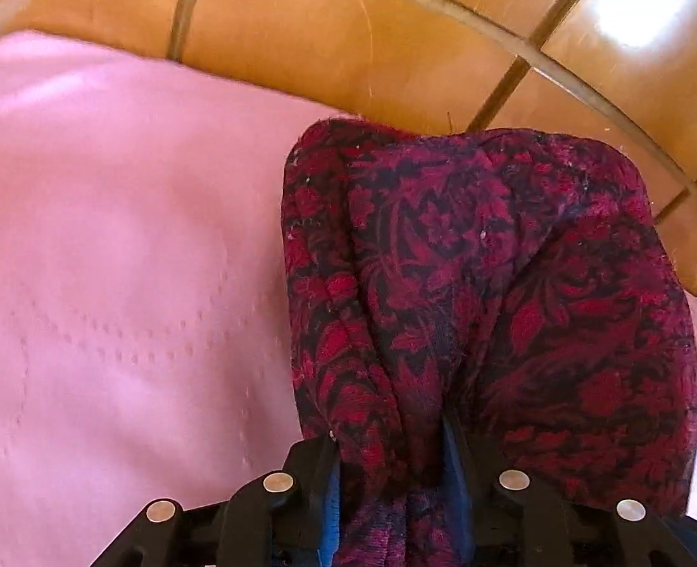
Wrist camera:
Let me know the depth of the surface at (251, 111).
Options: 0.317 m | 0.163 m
0.317 m
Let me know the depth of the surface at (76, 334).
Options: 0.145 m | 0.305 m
0.145 m
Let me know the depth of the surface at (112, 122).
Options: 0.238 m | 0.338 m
0.238 m
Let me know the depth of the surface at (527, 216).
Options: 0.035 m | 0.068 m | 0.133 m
0.133 m
